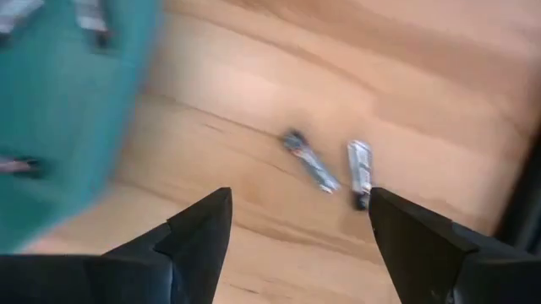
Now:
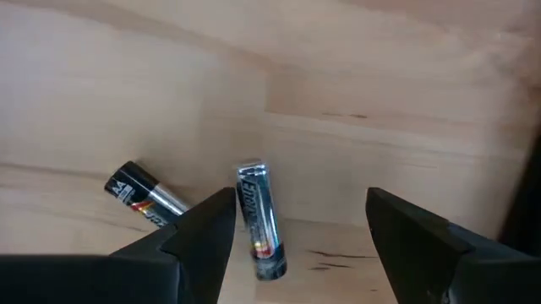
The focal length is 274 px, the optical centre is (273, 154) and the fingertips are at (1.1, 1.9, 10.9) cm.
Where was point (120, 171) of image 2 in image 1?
[290, 134]
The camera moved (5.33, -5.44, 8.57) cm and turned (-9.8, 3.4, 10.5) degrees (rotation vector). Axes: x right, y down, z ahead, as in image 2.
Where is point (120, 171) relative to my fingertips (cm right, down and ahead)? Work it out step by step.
In image 1: (290, 134)
Lens distortion: small
Without the rotation = (290, 134) rotated by (9.8, -3.4, -10.5) degrees = (266, 85)
Parallax in x = 266 - 120 = 146 px
Pixels from centre = 266 - 273 = -7 px
Depth = (focal length · move right - pixels from centre · move ahead) / parallax = (274 · 5.33 - (-7) · 8.57) / 146 = (1460.42 - (-59.99)) / 146 = 1520.41 / 146 = 10.4 cm
Right of the camera = (x - centre x) · depth / focal length = (120 - 273) · 10.4 / 274 = -5.8 cm
Down from the camera = (y - centre y) · depth / focal length = (171 - 154) · 10.4 / 274 = 0.6 cm
Offset = (right, down, depth) - fingertips = (-5.8, 0.6, 10.4) - (1.1, 1.9, 10.9) = (-6.9, -1.3, -0.5) cm
Between the fingers? no
